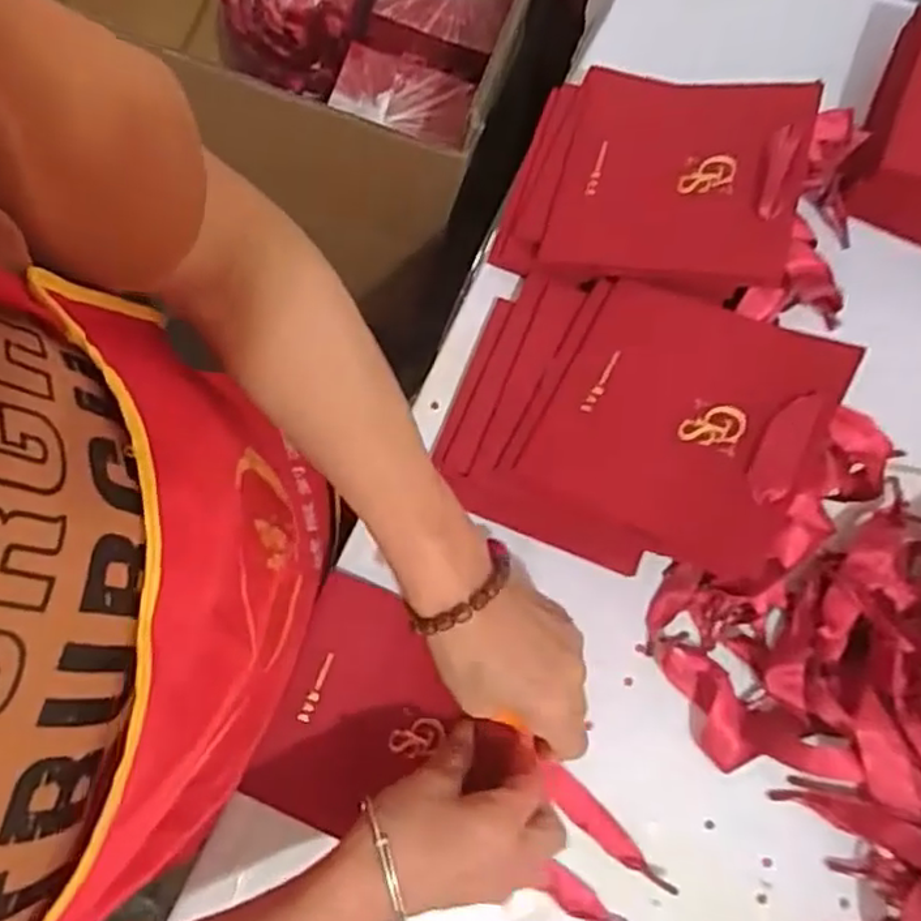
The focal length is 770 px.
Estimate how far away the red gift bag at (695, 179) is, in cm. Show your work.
Endpoints: (558, 167), (801, 192)
True size ≈ 15.2 cm
Size in pixels = √((801 - 558)² + (192 - 167)²) = 244 px
Distance = focal length × true size / size in pixels = 770 × 15.2 / 244 = 48.0 cm
